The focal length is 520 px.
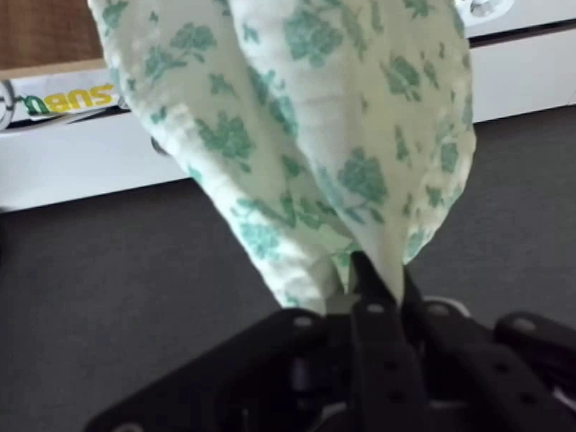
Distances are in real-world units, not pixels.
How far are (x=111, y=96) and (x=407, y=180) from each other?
21.14 inches

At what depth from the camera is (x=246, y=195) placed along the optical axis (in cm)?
15.3

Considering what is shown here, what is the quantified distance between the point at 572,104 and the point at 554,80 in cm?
10.0

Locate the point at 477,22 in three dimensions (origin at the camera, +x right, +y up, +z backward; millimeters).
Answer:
(216, 221, -604)

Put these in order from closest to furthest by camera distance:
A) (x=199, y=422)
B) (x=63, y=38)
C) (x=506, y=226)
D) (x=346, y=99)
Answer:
(x=199, y=422), (x=346, y=99), (x=63, y=38), (x=506, y=226)

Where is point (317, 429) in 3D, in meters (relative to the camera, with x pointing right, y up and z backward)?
(0.005, -0.037, -0.091)

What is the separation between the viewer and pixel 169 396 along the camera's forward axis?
94 millimetres

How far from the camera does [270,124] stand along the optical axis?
158 mm

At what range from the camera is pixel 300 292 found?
15.5 cm

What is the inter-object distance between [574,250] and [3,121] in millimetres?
778

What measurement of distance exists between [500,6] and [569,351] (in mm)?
572

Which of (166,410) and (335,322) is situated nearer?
(166,410)

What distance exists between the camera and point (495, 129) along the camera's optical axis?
83.3 centimetres

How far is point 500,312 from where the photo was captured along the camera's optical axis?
71.3cm

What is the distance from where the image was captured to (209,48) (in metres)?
0.162

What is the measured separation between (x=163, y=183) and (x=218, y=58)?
2.250 feet

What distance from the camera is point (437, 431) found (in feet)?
0.281

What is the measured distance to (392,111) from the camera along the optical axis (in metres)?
0.163

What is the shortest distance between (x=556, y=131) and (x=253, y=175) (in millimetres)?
809

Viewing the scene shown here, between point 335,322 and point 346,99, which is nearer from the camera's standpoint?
point 335,322

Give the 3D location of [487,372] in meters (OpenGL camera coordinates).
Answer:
(0.037, -0.029, -0.096)

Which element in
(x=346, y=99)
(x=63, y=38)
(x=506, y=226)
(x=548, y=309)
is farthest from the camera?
(x=506, y=226)

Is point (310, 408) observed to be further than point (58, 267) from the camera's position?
No
